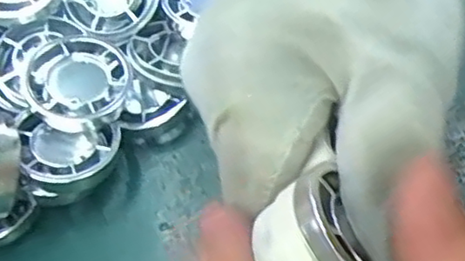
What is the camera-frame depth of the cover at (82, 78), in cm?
24.3
